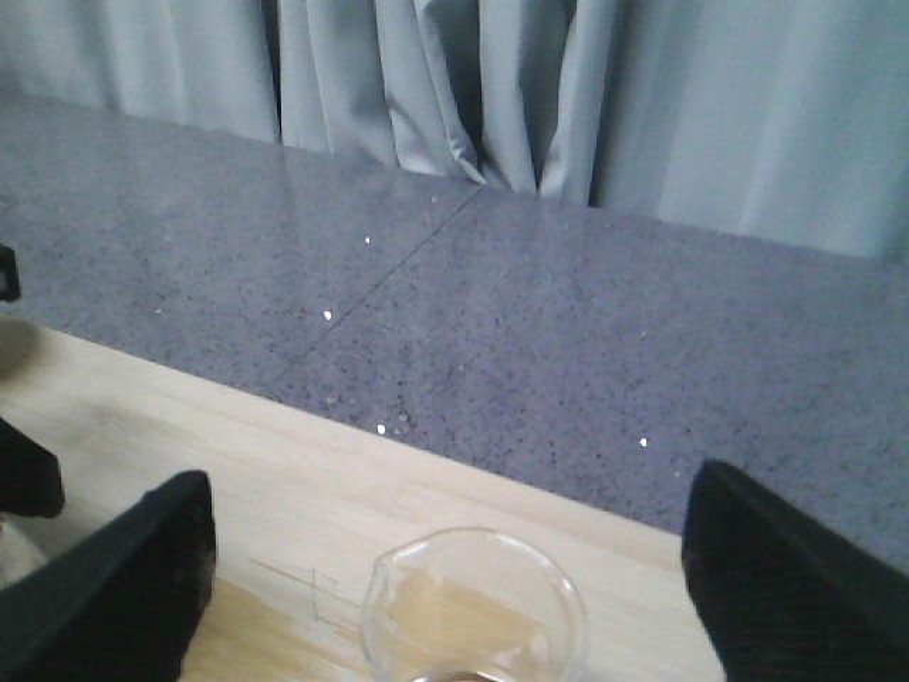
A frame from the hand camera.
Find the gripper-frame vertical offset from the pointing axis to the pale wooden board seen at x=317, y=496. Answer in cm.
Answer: You'd move 7.6 cm down.
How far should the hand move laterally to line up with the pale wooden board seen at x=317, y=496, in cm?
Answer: It's 5.1 cm to the left.
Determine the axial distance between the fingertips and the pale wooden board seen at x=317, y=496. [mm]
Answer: 118 mm ahead.
